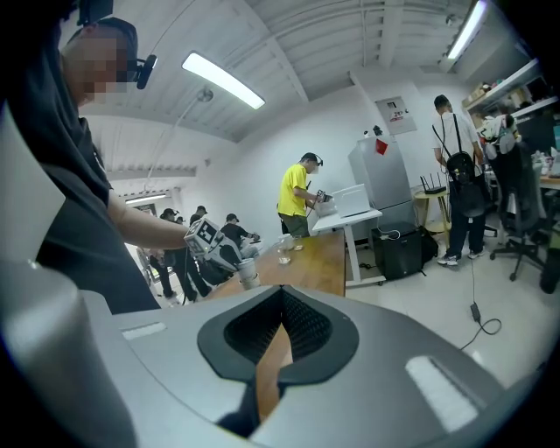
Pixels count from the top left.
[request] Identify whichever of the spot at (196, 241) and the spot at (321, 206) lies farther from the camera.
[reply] Of the spot at (196, 241) and the spot at (321, 206), the more remote from the camera is the spot at (321, 206).
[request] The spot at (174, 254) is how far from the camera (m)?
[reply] In camera coordinates, the spot at (174, 254) has a depth of 1.65 m.
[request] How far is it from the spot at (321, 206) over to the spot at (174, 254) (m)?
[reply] distance from the spot at (321, 206) to the spot at (174, 254) is roughly 2.27 m
